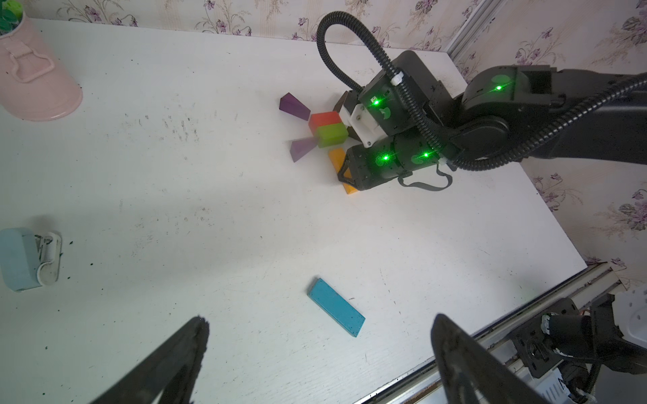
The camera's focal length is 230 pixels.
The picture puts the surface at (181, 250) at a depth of 323 millimeters.
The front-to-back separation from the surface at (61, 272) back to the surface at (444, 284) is 143 millimeters.
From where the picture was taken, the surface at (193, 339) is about 87 millimeters away.
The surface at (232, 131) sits 422 millimeters from the camera.
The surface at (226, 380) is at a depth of 282 millimeters.
